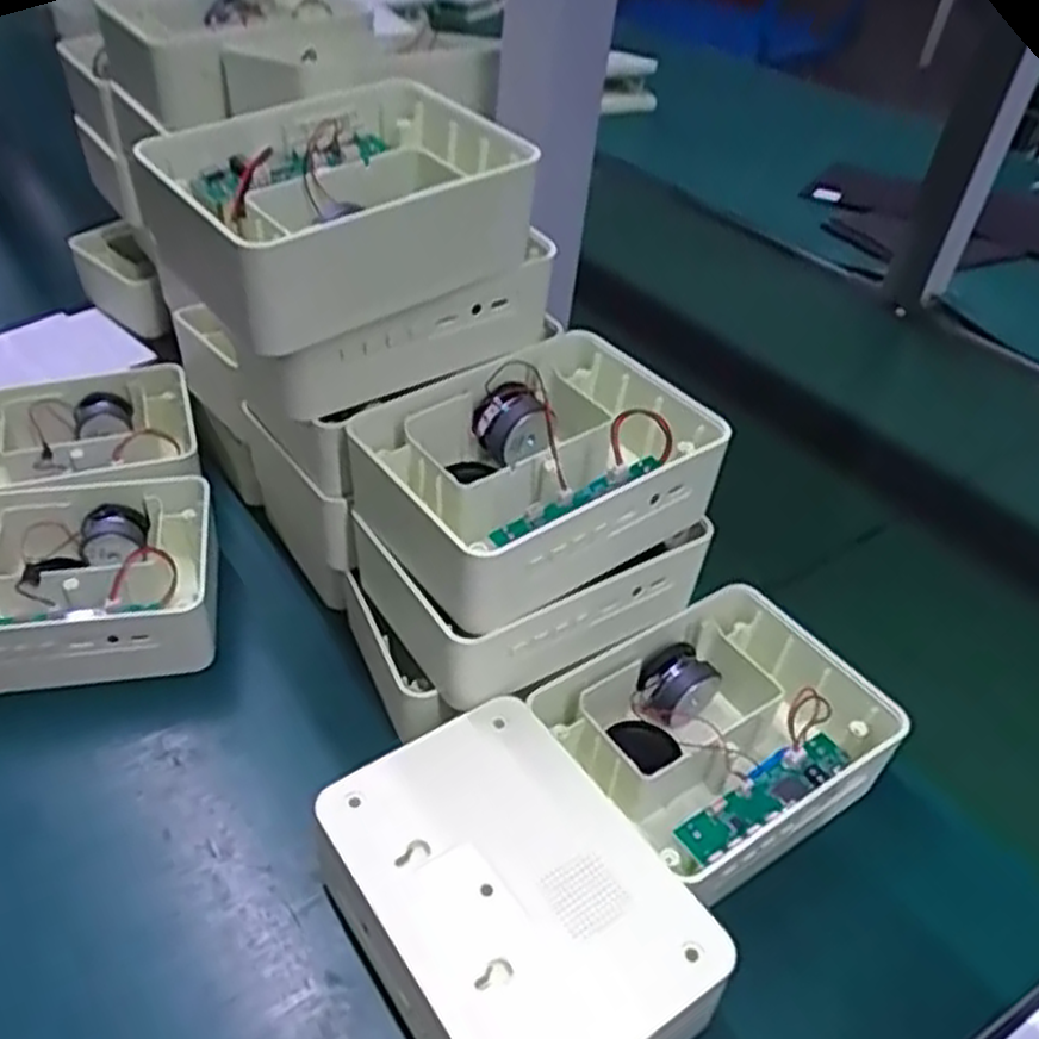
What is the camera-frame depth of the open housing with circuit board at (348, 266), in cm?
40.1
